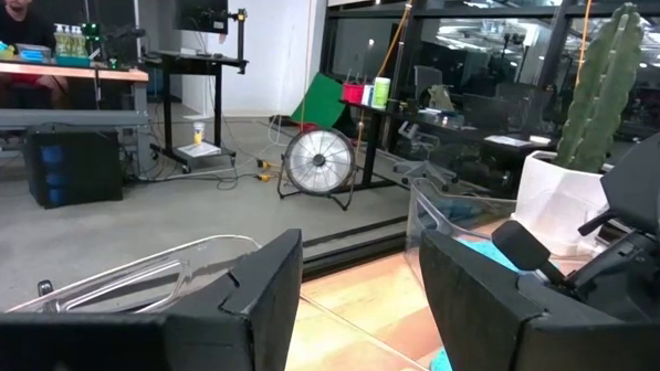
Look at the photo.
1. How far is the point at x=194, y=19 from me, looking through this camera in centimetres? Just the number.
246
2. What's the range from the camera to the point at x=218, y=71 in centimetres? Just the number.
267
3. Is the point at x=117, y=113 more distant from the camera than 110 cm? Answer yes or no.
Yes.
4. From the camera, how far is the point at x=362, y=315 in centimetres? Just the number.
36
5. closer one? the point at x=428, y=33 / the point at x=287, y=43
point at x=428, y=33
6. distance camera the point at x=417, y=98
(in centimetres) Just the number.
287
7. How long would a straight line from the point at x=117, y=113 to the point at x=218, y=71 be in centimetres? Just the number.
79
